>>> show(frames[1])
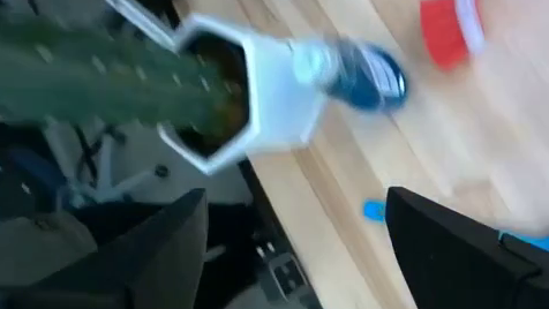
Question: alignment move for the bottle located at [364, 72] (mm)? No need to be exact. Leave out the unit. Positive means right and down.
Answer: 62, -6

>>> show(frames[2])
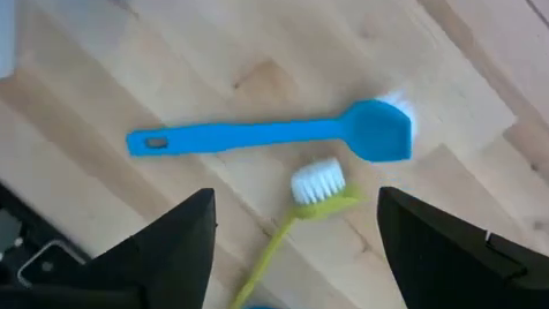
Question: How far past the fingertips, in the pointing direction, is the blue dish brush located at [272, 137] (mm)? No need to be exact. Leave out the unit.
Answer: 143

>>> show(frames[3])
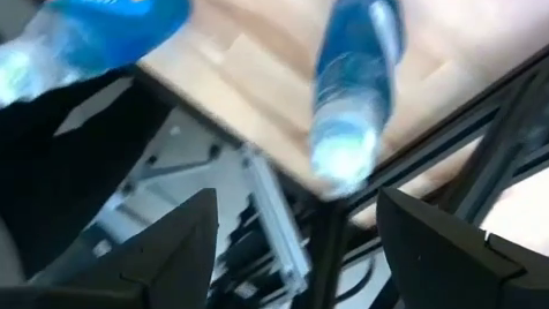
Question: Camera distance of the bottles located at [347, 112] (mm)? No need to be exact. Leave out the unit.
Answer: 154

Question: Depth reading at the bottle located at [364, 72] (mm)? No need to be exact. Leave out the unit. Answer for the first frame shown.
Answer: 288

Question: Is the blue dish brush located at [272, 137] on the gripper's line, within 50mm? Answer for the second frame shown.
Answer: Yep.

